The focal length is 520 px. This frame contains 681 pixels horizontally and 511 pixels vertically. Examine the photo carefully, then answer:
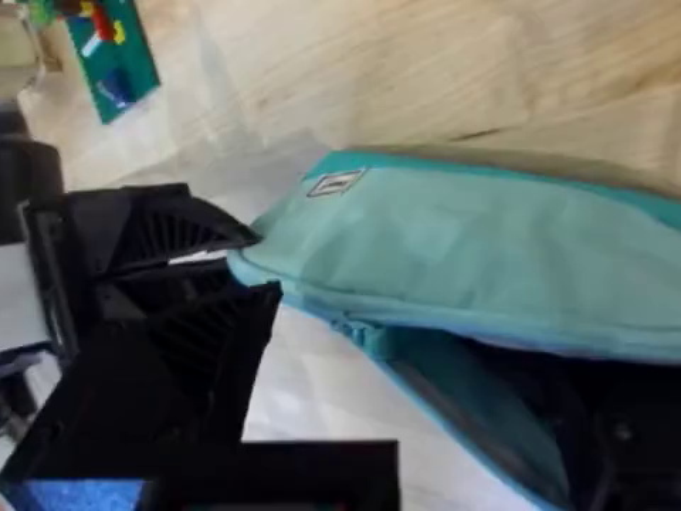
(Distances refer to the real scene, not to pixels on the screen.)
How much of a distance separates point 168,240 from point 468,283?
16.1 cm

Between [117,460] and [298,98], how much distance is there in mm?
263

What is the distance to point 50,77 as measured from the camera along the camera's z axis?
69.6cm

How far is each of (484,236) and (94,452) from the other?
0.461 ft

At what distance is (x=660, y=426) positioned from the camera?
4.03 inches

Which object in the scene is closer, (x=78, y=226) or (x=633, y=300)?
(x=633, y=300)

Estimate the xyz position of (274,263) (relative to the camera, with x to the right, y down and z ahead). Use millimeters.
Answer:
(-29, 3, 236)

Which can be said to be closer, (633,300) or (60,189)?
(633,300)

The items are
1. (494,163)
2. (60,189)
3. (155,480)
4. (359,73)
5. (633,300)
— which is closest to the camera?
(155,480)

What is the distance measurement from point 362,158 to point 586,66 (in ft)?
0.387

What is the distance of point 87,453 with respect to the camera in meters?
0.111

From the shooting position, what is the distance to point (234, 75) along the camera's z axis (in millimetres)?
377

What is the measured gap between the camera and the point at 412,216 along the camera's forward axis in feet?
0.684

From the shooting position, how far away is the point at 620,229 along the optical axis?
0.179 metres

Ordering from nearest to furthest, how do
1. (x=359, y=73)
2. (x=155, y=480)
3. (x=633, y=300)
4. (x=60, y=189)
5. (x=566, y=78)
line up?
(x=155, y=480) → (x=633, y=300) → (x=566, y=78) → (x=359, y=73) → (x=60, y=189)

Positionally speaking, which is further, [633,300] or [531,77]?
[531,77]

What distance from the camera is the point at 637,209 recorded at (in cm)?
18.6

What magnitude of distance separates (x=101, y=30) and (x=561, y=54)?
439 mm

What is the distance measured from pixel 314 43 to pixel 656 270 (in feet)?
0.739

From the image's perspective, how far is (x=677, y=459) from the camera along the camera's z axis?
3.76 inches

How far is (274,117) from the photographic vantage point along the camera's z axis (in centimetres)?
35.6

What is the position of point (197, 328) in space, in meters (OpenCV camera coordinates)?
(-0.042, 0.022, 0.160)

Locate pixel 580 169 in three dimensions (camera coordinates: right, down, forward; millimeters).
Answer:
(99, -35, 205)
